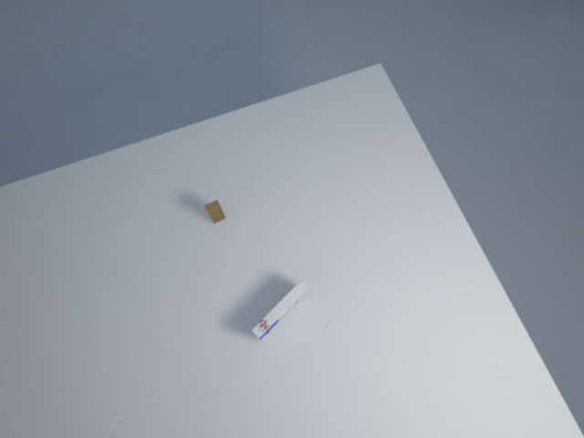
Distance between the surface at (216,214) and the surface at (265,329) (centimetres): 18.3
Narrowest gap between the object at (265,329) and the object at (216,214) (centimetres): 15.4
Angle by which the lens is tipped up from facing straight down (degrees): 19
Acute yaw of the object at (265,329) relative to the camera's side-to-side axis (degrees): 45
